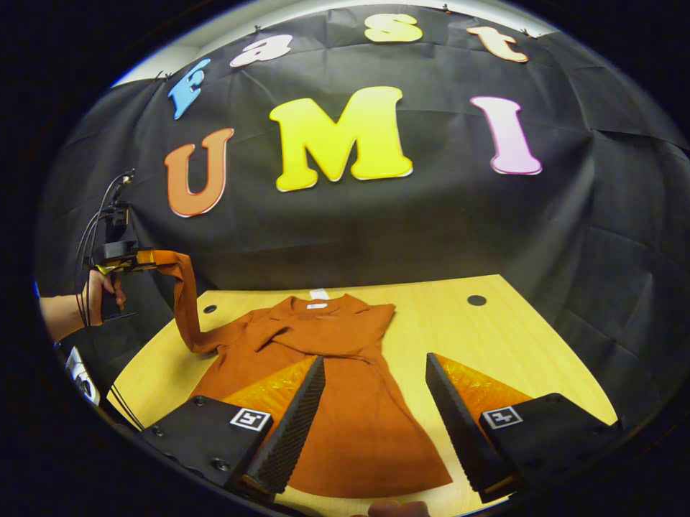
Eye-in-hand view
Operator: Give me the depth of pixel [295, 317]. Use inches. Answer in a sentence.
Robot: The range from the camera to pixel [295, 317] is 23.4 in.
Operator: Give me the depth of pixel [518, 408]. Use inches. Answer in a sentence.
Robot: The range from the camera to pixel [518, 408] is 2.1 in.
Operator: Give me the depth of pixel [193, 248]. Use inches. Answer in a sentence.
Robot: The range from the camera to pixel [193, 248] is 27.6 in.
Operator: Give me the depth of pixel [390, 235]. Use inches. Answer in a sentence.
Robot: The range from the camera to pixel [390, 235] is 24.1 in.
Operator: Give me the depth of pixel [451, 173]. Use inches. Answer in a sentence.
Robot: The range from the camera to pixel [451, 173] is 19.8 in.
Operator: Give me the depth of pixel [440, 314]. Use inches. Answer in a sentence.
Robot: The range from the camera to pixel [440, 314] is 20.8 in.
